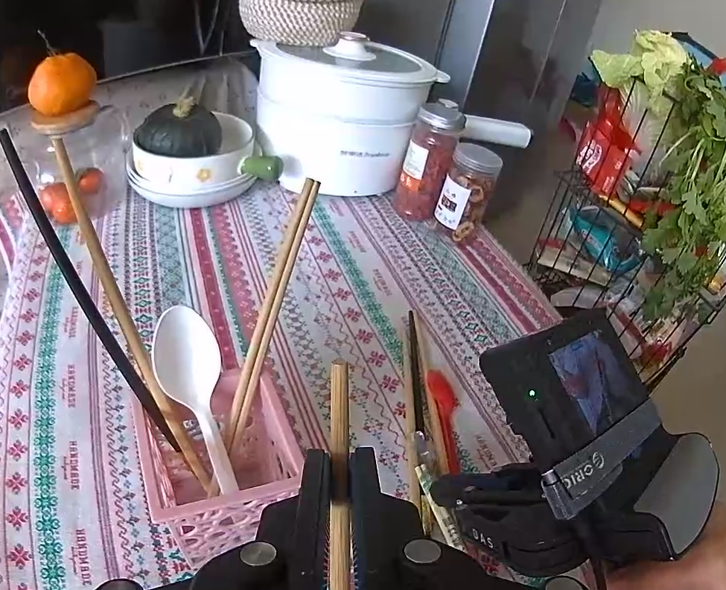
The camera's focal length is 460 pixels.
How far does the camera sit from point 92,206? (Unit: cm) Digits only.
49.4
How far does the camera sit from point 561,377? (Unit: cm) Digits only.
19.1
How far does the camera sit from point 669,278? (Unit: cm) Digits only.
45.6
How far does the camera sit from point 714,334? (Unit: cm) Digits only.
150.9
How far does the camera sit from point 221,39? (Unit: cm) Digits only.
65.3
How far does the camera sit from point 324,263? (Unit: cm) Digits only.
49.4
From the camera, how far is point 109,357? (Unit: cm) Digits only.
34.2
